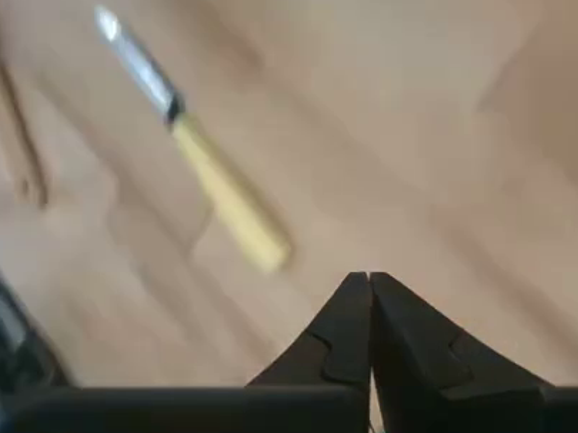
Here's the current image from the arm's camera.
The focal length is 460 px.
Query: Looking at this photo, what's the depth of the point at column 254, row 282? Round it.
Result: 11 inches
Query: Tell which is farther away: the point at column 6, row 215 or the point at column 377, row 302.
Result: the point at column 6, row 215
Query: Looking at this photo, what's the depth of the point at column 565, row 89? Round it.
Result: 7 inches
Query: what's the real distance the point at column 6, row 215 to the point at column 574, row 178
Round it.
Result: 18 inches
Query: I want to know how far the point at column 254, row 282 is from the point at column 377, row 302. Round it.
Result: 8 inches
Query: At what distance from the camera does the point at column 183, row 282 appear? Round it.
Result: 13 inches
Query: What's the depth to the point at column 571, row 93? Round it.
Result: 7 inches
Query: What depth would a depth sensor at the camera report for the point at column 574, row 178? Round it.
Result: 7 inches
